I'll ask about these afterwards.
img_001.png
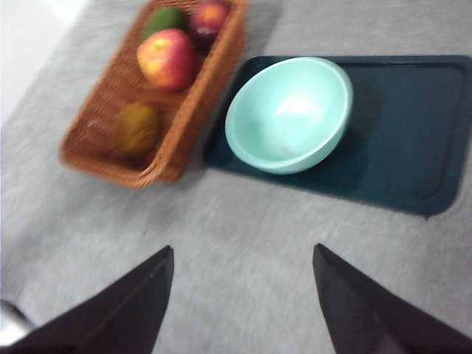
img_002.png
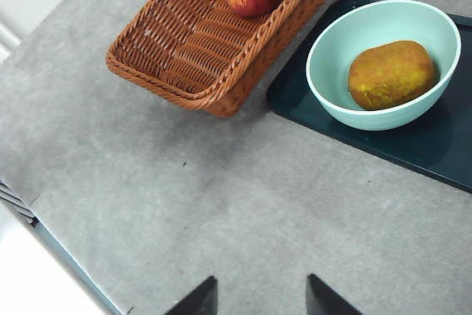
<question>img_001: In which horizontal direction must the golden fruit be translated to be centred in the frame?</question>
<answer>Right</answer>
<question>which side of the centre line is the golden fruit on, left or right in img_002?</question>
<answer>Right</answer>
